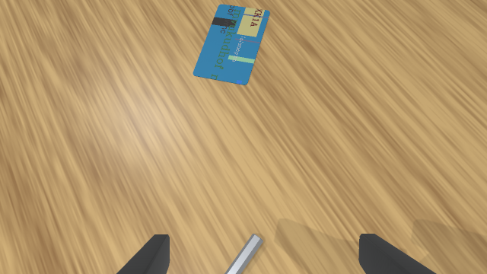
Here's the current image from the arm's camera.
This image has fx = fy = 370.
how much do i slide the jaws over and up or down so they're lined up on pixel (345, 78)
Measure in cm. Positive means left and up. [-8.5, +8.4]
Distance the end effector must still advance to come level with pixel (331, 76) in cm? 17.0
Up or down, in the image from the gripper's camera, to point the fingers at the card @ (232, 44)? up
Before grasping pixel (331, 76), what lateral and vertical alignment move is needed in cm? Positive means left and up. [-7.3, +8.7]
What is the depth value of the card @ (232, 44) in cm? 35.5
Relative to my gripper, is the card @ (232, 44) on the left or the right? left
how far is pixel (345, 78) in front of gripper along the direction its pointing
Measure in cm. 16.6
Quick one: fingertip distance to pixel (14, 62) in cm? 35.3
